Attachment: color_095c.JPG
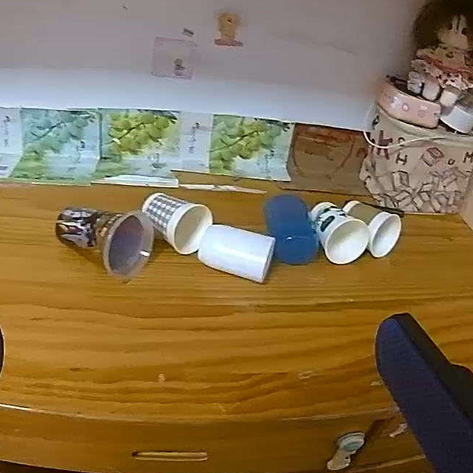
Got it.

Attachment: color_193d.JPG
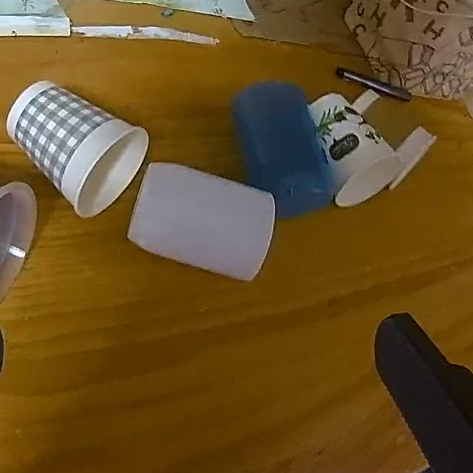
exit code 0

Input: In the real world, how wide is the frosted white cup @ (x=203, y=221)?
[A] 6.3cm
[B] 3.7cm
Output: [A]
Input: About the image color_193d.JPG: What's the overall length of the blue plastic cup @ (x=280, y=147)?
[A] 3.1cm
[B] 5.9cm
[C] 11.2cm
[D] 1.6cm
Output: [C]
